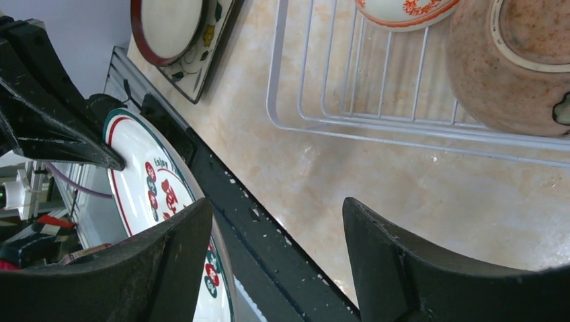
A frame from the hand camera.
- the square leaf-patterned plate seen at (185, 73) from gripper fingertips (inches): 15.9
